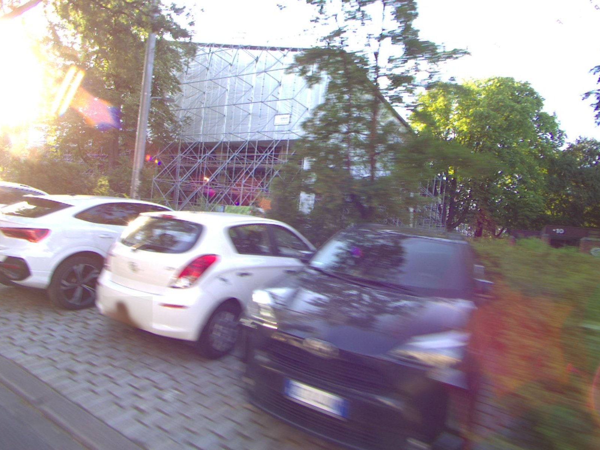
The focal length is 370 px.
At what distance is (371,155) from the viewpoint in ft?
24.0

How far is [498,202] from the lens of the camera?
3705 centimetres

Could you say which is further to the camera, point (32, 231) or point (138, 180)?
point (138, 180)

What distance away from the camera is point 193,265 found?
145 inches

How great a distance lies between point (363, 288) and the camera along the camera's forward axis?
9.89ft

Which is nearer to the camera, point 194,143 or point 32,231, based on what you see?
point 32,231

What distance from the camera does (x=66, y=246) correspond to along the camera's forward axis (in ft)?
15.8

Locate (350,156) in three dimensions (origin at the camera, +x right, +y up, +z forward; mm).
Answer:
(1046, 1365, 7777)

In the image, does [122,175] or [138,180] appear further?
[122,175]

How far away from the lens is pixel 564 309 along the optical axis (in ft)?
13.4

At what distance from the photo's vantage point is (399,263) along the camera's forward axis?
16.9ft

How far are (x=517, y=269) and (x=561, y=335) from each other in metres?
2.42

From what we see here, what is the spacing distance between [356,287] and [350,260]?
4.42ft

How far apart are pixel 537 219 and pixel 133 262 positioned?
48027 mm

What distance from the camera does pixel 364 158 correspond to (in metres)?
8.82

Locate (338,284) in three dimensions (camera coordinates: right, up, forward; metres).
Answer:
(0.32, -0.49, 3.15)

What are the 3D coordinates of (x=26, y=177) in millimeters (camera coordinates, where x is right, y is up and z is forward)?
(-9883, 1634, 13187)

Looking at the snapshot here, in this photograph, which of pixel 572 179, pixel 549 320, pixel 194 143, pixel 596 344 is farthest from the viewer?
pixel 572 179

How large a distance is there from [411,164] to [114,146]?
2839 cm

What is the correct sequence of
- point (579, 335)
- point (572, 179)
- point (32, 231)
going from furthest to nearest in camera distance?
point (572, 179) → point (32, 231) → point (579, 335)

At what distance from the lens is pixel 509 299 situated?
16.4 ft

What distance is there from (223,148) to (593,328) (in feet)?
103

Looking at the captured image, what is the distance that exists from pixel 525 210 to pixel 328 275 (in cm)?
4150
